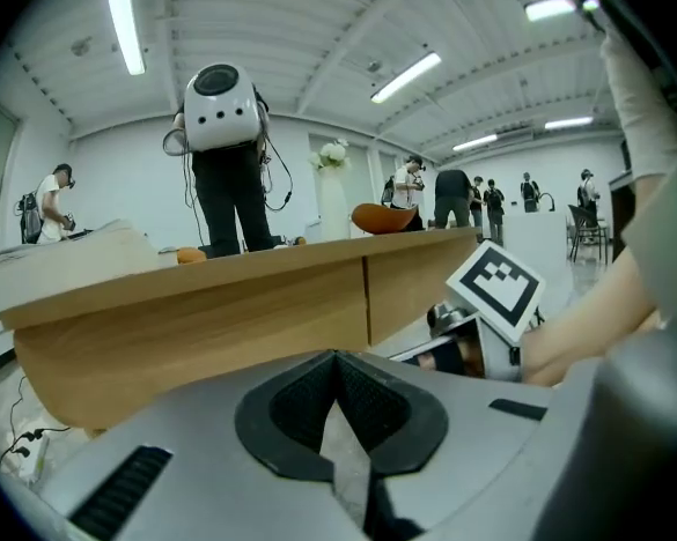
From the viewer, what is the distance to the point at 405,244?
180 millimetres

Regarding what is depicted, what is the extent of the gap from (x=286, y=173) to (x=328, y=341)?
9.499ft

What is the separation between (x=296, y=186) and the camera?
2.571 meters

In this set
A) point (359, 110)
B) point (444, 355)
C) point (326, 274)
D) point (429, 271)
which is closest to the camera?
point (444, 355)

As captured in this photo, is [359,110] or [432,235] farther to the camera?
[359,110]

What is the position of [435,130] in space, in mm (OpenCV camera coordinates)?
(2303, -3268, 3127)

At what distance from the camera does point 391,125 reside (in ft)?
9.321

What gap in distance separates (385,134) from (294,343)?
458.2cm

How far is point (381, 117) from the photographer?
275.5cm

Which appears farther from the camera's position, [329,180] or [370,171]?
[370,171]

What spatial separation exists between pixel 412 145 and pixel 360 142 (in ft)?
5.625

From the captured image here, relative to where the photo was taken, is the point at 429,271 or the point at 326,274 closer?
the point at 326,274

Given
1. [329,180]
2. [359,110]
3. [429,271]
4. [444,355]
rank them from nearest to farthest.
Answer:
[444,355]
[429,271]
[329,180]
[359,110]

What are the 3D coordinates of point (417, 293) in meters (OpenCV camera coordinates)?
(0.119, 0.034, 0.253)

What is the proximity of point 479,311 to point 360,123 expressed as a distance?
13.643 ft

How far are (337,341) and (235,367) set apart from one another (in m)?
0.102

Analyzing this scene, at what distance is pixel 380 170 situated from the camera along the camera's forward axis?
3.484m

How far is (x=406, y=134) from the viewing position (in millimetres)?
3405

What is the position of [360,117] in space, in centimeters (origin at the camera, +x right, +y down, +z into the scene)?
(45.3, -297.1, 272.5)

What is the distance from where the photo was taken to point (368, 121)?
2896 mm

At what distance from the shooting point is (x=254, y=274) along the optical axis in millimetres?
98

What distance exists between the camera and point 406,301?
9.48 inches

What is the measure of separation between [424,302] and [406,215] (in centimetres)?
33.4
